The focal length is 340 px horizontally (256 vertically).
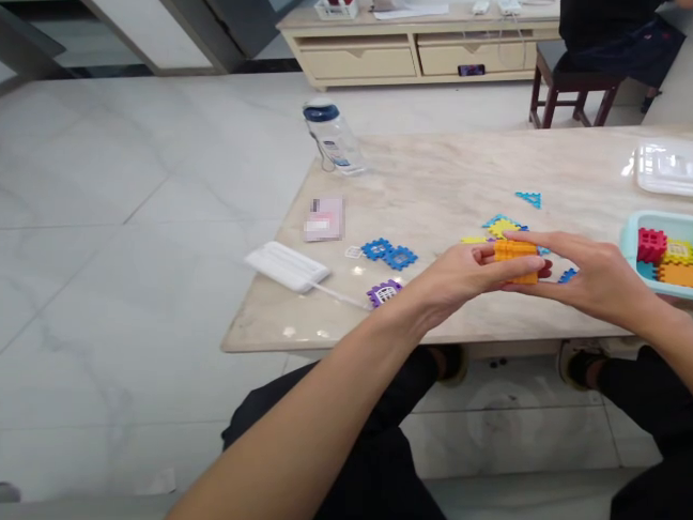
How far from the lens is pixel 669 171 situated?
53.5 centimetres

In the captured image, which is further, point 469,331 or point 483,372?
point 483,372

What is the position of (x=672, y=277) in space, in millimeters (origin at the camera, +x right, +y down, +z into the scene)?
(482, 50, 397)

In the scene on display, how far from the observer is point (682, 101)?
70.5cm

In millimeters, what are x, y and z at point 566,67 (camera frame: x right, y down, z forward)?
(731, -909, 918)

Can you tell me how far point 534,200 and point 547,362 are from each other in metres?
0.60

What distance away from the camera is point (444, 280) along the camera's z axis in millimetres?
305

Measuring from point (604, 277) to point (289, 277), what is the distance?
532 millimetres

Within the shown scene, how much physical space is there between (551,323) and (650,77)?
118.0 cm

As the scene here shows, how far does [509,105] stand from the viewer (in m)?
1.52

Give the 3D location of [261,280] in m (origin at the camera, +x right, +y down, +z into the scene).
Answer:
(-0.136, 0.043, 0.719)

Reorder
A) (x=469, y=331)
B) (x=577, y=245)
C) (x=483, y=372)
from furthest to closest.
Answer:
(x=483, y=372)
(x=469, y=331)
(x=577, y=245)

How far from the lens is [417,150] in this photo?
83.3 cm

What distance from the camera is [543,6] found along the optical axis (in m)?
1.17

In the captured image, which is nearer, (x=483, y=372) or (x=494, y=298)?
(x=494, y=298)

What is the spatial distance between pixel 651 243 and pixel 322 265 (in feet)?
1.83

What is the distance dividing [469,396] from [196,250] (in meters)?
1.14

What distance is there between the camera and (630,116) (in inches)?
44.71

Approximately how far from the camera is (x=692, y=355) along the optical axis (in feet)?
0.71

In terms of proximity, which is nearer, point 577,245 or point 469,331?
point 577,245

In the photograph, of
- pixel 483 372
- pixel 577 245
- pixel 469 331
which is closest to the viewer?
pixel 577 245

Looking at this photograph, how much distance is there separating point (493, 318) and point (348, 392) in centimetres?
30.0

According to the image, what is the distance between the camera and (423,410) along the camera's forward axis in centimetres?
93.3
